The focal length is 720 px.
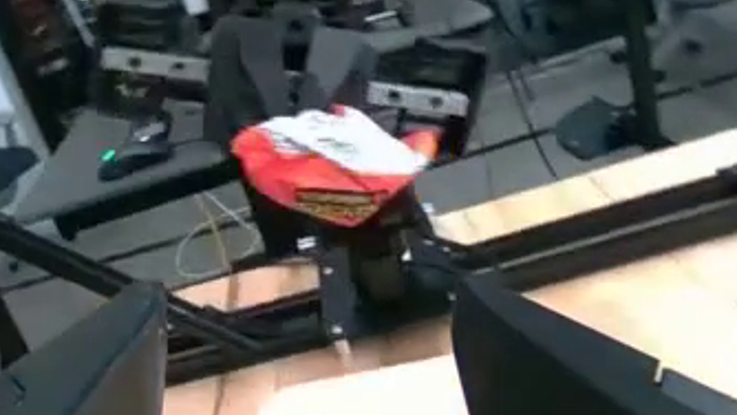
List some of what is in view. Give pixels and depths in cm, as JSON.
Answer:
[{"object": "held packet", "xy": [332, 166], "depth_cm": 28.6}]

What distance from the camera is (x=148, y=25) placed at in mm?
322

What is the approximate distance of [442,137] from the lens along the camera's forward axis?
14.48 inches

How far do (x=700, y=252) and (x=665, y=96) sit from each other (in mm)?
2630

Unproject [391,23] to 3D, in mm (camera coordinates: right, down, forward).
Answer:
(30, -273, 1072)

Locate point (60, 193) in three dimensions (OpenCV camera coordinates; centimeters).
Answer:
(-49.3, -2.2, 108.5)

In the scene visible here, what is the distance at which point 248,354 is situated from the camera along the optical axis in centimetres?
65.6

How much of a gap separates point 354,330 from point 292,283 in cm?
15.1

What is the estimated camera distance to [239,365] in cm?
66.2

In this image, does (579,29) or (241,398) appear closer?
(241,398)

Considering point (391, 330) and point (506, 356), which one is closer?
point (506, 356)

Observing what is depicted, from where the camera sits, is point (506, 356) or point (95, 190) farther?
point (95, 190)

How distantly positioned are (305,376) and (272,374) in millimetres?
35

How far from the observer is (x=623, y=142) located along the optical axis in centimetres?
282.1

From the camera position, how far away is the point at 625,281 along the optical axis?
25.50 inches

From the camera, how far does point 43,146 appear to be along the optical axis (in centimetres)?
339.5

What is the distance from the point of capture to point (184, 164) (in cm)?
106.0
